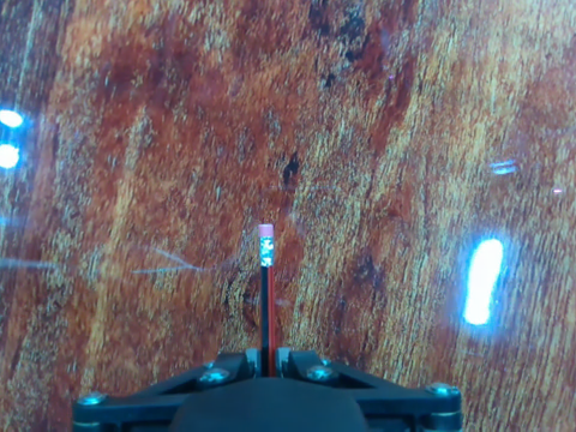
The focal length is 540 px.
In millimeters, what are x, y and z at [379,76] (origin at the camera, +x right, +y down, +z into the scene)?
(52, -79, 308)

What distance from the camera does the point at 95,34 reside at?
0.30 meters

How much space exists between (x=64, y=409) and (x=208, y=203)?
5.72 inches

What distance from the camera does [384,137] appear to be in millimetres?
309

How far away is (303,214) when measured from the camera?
1.018 feet

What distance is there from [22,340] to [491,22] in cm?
32.2

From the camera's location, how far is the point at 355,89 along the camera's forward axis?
308 mm

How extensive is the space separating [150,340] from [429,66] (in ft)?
0.73

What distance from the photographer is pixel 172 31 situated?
30.4cm

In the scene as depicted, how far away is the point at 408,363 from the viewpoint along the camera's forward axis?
31.4cm

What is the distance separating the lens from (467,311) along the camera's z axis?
0.31 meters

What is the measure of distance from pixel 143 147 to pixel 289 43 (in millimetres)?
101

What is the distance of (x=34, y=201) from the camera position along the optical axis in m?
0.31

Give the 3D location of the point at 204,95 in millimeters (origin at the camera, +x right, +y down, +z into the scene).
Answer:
(-47, -68, 306)

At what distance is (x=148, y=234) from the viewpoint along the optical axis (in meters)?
0.31

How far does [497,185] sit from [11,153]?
27.6cm

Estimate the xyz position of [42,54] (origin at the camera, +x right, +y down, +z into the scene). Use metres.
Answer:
(-0.138, -0.091, 0.303)

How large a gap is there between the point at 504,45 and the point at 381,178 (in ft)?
0.33
